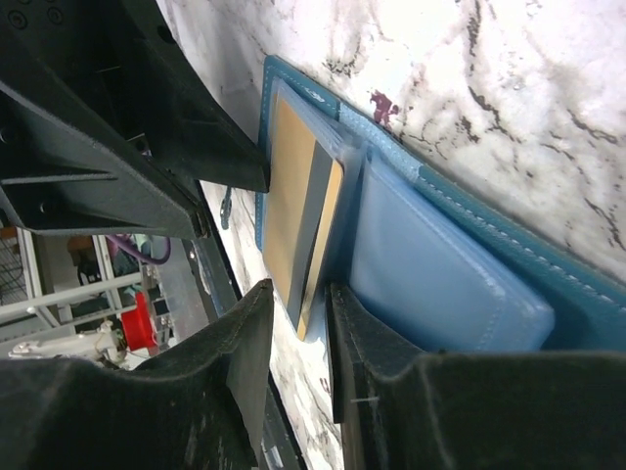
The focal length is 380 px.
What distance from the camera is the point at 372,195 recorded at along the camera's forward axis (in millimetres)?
114

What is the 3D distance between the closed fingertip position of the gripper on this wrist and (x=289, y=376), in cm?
11.3

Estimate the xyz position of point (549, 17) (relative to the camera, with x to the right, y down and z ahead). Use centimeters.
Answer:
(4.2, -4.0, 6.8)

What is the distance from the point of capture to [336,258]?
0.139 meters

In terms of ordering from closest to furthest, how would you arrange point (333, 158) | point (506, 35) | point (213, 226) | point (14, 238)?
point (506, 35), point (333, 158), point (213, 226), point (14, 238)

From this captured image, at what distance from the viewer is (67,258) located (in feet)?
7.033

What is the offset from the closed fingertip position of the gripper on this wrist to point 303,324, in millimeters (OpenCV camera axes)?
(0, 18, 16)

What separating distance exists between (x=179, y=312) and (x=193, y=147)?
51.6 centimetres

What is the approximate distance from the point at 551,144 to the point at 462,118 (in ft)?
0.071

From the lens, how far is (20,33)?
144mm

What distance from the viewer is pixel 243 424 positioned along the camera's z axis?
0.291 ft

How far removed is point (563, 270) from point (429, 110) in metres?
0.049

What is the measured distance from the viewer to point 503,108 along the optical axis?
0.262 feet

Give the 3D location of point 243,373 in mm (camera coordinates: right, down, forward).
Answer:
(-17, 32, 89)

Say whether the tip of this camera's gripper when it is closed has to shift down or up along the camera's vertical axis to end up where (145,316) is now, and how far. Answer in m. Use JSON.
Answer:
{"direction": "down", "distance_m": 0.191}

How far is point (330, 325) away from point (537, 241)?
7.5cm

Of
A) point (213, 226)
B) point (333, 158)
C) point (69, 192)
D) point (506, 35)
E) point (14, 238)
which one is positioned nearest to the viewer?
point (506, 35)

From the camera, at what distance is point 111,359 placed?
3.355 feet

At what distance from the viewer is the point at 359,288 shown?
131mm

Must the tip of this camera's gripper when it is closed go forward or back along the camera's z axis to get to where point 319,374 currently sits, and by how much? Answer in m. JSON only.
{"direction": "forward", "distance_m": 0.049}

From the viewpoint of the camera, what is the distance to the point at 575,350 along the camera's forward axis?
2.93 inches

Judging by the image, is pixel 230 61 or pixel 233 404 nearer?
pixel 233 404

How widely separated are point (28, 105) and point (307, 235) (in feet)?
0.337

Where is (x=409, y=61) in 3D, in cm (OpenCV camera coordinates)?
(2.4, -4.6, 9.9)

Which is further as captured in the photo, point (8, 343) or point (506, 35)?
point (8, 343)

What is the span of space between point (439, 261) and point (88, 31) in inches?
6.92

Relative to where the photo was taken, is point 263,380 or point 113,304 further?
point 113,304
